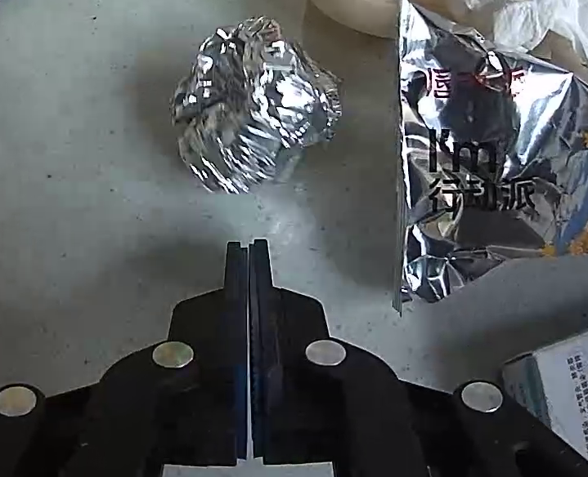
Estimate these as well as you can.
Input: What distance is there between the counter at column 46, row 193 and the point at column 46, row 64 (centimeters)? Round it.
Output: 6 cm
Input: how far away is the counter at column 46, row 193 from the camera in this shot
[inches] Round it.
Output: 6 in
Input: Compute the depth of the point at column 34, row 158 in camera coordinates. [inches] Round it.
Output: 6 in
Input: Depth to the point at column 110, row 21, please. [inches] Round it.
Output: 7 in
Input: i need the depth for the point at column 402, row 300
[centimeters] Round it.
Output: 12 cm
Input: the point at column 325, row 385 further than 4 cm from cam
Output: yes
